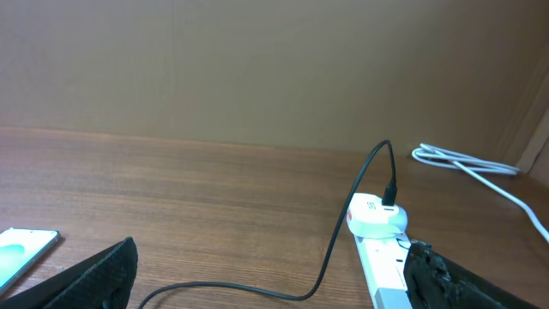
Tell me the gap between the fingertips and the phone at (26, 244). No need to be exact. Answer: Looks like 37cm.
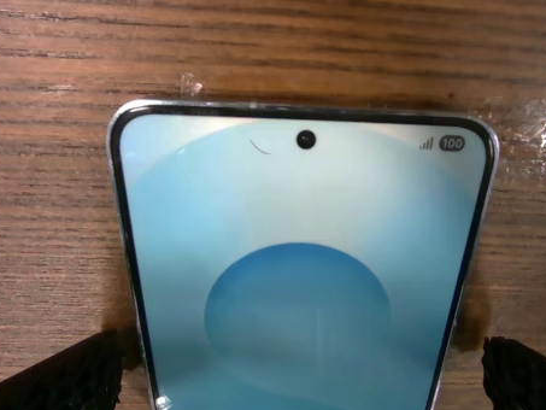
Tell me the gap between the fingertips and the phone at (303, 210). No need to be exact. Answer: Looks like 4cm.
